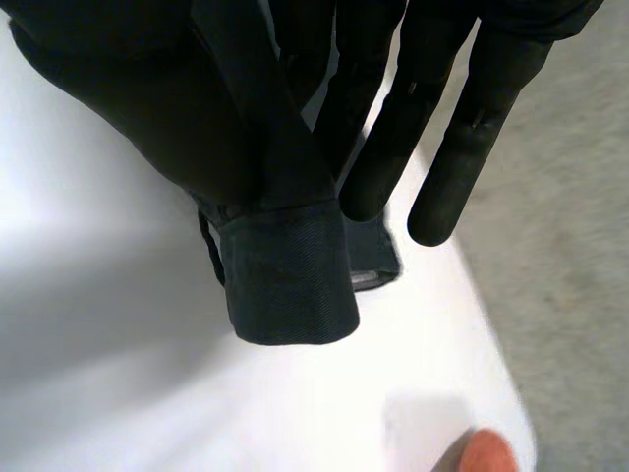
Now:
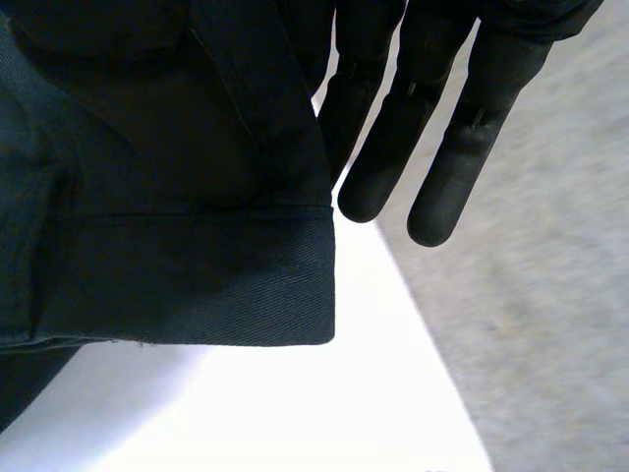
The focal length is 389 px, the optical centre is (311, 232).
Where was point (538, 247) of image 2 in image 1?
[612, 217]
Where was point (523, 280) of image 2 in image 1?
[590, 252]
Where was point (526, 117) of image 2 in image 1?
[616, 75]
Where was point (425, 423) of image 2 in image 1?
[472, 384]
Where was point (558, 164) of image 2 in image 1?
out of view
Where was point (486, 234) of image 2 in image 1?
[554, 201]
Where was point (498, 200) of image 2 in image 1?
[572, 165]
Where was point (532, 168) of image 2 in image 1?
[616, 132]
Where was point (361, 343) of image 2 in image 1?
[416, 300]
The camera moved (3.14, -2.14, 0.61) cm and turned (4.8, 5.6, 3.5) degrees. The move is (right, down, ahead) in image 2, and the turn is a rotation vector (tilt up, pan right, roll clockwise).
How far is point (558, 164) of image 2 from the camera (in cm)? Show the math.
Match in image 1: out of view, so can't triangulate
Estimated depth ≈ 56.9 cm
